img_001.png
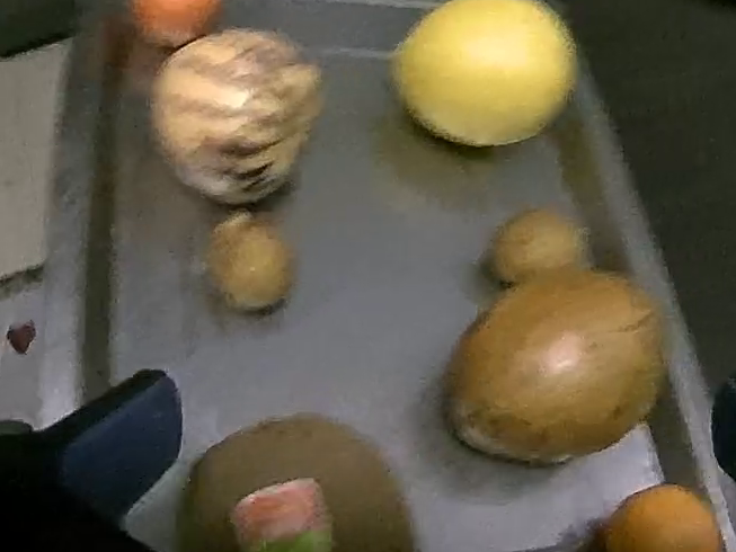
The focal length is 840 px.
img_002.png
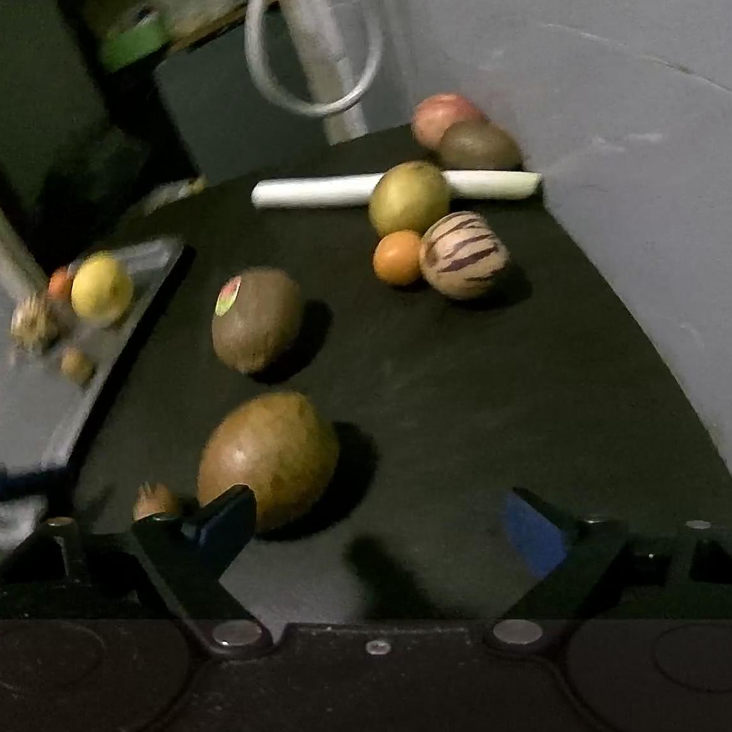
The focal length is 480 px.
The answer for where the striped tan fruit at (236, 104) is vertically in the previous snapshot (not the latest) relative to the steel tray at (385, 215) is up.
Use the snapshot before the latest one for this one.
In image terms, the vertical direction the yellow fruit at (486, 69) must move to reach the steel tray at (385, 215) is down.
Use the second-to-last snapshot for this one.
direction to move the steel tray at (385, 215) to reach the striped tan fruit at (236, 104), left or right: left
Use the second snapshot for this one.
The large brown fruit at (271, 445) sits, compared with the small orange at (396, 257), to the left in the photo.
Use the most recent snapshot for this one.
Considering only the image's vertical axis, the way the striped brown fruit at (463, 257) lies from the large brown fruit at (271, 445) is up.
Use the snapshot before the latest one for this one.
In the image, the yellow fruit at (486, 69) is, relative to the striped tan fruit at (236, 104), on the right.
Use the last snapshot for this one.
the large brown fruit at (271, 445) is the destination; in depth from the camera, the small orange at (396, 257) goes closer
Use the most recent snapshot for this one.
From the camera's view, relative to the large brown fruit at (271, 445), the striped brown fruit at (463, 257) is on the right.
